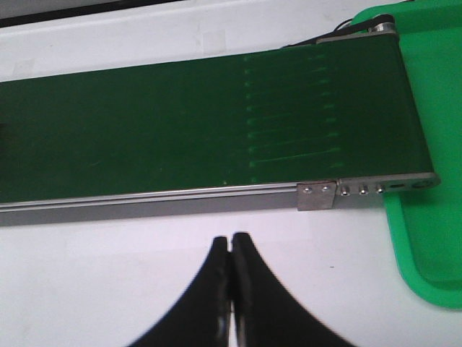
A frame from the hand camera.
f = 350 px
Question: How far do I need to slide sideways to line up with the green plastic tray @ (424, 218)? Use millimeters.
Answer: Best guess: 180 mm right.

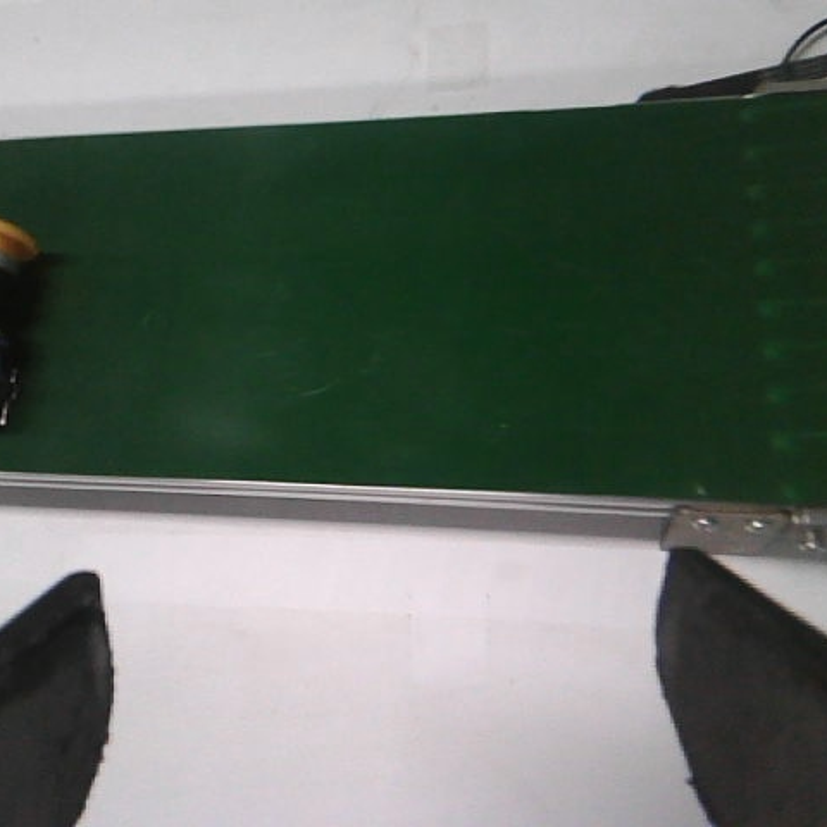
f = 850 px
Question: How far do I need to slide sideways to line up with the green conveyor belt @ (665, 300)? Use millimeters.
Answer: Best guess: 94 mm right.

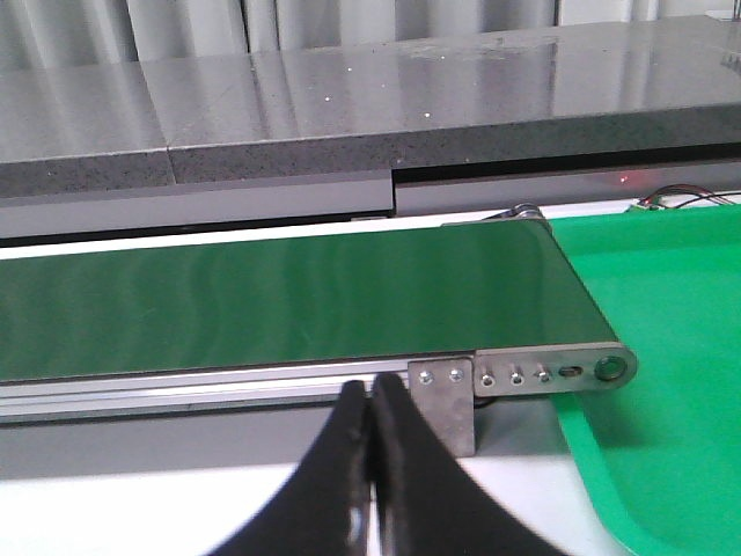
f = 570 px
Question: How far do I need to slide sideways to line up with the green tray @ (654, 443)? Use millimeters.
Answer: Best guess: 154 mm right.

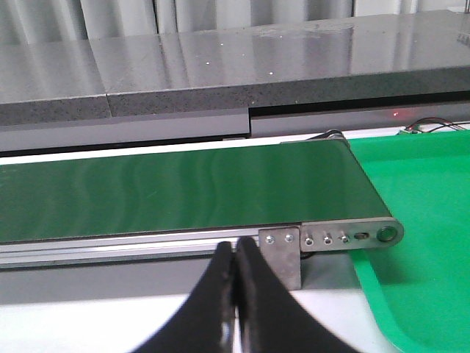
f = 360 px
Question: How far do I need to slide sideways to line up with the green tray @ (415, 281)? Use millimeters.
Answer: Best guess: 154 mm right.

